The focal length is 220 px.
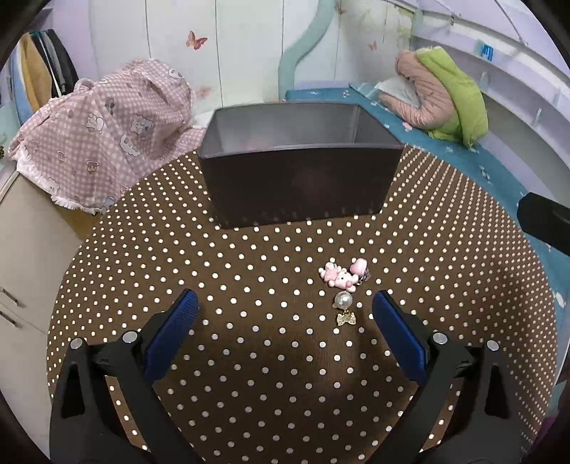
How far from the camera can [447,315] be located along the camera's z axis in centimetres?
12.1

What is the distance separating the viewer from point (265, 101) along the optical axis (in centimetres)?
128.3

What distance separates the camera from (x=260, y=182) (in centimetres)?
14.3

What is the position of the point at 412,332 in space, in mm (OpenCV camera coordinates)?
(50, 40, 69)

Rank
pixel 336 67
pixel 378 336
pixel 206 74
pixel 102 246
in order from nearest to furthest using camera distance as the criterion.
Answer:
pixel 378 336
pixel 102 246
pixel 206 74
pixel 336 67

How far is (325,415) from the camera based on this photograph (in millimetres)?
89

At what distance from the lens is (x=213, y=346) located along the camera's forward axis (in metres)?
0.12

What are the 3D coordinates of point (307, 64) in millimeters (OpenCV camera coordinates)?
(146, -1088, 1136)

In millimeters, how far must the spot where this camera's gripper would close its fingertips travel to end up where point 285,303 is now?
13

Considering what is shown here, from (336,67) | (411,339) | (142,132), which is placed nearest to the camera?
(411,339)

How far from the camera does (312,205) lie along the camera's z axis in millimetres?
167

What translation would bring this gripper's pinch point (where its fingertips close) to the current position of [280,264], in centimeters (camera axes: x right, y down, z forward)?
(-0.3, -1.1, 2.4)

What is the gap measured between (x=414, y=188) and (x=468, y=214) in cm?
7.7

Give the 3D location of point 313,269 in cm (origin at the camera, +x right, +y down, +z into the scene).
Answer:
(2.0, 2.7, 15.1)

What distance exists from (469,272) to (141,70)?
1207mm

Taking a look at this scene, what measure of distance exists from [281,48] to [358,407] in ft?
5.07

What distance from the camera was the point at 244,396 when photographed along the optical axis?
0.316ft

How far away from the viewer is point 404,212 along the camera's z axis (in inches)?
7.32

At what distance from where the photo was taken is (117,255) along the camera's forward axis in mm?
155

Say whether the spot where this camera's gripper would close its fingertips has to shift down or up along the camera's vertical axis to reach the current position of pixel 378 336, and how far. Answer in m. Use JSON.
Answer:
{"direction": "down", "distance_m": 0.033}

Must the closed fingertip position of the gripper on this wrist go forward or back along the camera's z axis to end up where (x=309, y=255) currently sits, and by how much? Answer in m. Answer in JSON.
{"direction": "forward", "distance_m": 0.028}

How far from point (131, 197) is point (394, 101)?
4.584 feet

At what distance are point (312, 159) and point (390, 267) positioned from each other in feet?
0.32

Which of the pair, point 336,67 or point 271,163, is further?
point 336,67

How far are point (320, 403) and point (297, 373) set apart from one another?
0.02m

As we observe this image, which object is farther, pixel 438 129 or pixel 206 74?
pixel 206 74

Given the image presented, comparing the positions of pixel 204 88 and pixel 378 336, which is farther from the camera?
pixel 204 88
